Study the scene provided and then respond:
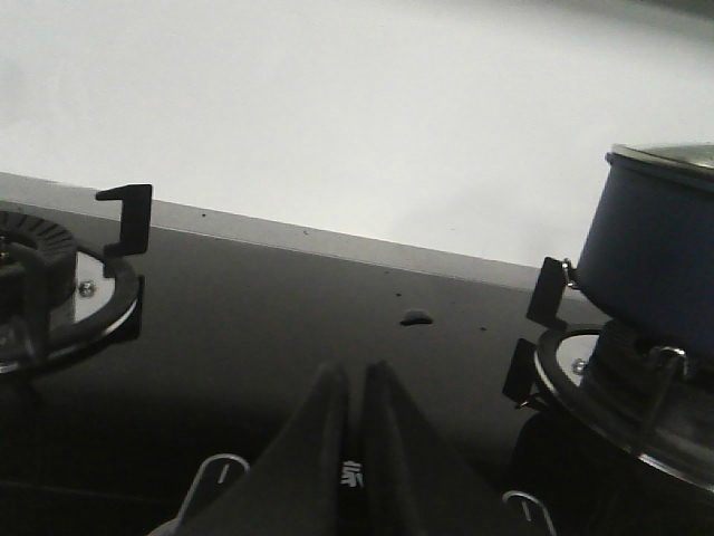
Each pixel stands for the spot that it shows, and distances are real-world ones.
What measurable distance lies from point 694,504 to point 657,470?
2.3 cm

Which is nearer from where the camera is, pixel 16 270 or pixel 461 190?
pixel 16 270

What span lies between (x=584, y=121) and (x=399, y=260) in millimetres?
232

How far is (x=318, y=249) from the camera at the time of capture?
1.696 feet

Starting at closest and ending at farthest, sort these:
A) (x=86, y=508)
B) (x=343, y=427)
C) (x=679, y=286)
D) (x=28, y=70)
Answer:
(x=343, y=427) < (x=86, y=508) < (x=679, y=286) < (x=28, y=70)

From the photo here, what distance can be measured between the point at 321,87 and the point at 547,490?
0.40 m

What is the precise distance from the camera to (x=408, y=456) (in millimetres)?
70

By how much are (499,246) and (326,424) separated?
53.5 centimetres

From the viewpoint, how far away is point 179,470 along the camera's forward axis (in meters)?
0.23

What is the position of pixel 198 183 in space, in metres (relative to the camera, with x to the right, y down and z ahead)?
(-0.160, -0.062, 0.554)

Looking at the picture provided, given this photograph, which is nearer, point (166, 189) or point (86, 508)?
point (86, 508)

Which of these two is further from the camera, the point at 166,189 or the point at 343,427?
the point at 166,189

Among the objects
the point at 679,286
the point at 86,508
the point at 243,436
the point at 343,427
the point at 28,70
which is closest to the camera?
the point at 343,427

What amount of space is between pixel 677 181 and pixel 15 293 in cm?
33.5

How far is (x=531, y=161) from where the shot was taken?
563 millimetres

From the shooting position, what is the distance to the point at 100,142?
0.54m

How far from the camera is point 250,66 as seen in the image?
520 millimetres

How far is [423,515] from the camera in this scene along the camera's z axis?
0.06 meters

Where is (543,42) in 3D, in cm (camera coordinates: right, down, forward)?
(17.7, -19.2, 52.7)

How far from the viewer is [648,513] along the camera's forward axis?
0.26 m

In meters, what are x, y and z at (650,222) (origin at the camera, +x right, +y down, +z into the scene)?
(0.153, -0.012, 0.289)

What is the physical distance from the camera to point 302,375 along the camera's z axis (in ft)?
1.01

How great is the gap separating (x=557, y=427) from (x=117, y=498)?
8.84 inches
